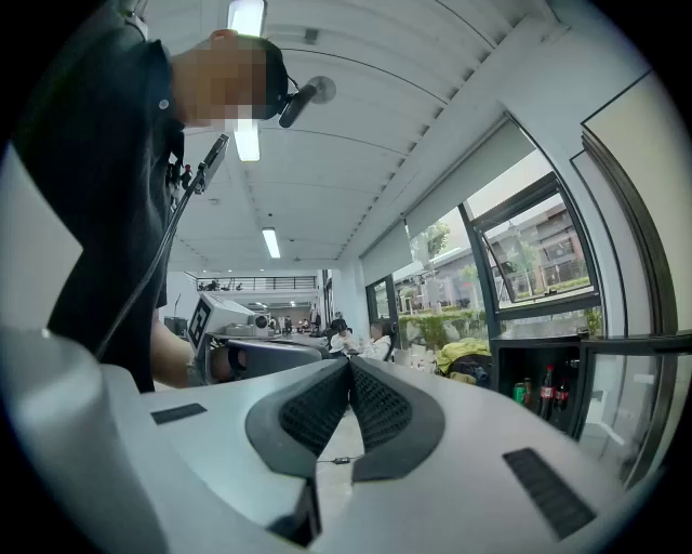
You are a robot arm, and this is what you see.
What's the as-the-crow-flies distance from the point at (360, 241) to the point at (463, 196)?
Options: 2.1 m | 1.1 m
2.1 m
Can you measure the point at (410, 269) to the point at (367, 189)?
Options: 1.9 m | 1.3 m
1.3 m
If you measured from the camera, would the point at (466, 179) or the point at (410, 269) be closer?
Options: the point at (466, 179) | the point at (410, 269)
the point at (466, 179)
Distance to the point at (433, 189) exceeds distance to the point at (463, 196) by how much?
Options: 0.7 m | 0.2 m | 0.4 m | 0.1 m
0.4 m
Which one's nearer, the point at (423, 212) or the point at (367, 189)?
Options: the point at (423, 212) | the point at (367, 189)
the point at (423, 212)
